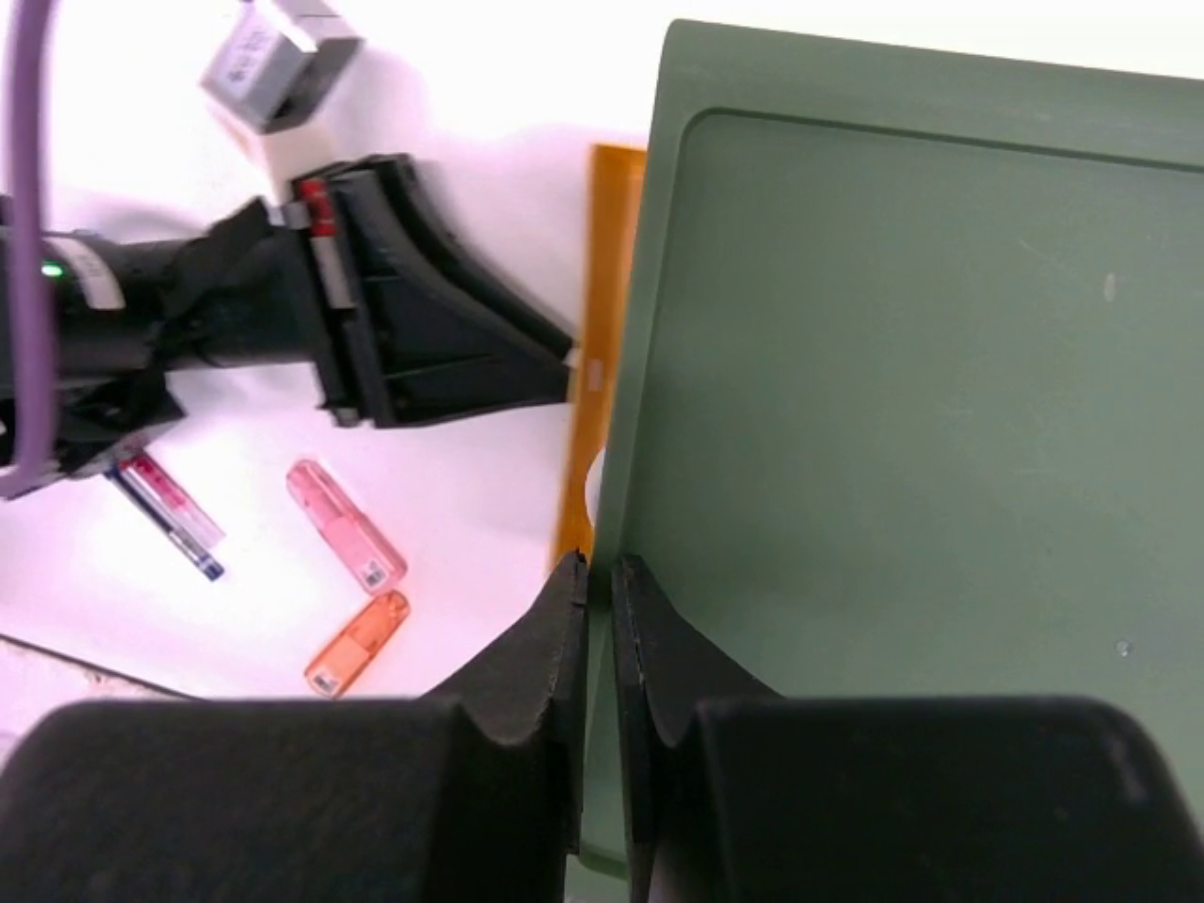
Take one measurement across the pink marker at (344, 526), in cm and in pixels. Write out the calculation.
Actual span ≈ 8.6 cm
Edge pixels: (294, 465), (393, 586)
Apparent span = √((393 − 294)² + (586 − 465)²) = 156 px
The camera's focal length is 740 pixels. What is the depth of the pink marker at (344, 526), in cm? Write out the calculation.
Depth = focal length × actual span / apparent span = 740 × 8.6 / 156 = 40.8 cm
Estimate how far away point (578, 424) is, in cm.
36.5
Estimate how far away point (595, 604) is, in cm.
14.0
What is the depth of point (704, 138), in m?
0.12
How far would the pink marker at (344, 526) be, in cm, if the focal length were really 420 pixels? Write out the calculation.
Depth = focal length × actual span / apparent span = 420 × 8.6 / 156 = 23.2 cm
